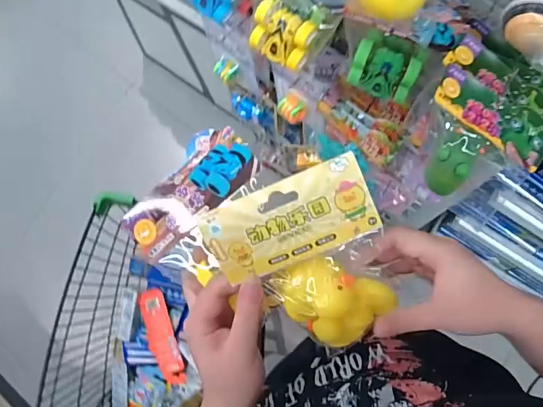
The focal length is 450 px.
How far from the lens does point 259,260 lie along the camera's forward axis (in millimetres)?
345

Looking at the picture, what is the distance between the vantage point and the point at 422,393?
347 mm

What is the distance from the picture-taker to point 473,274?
32.7 cm

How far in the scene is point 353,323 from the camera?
359mm

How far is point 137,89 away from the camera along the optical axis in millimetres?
1733
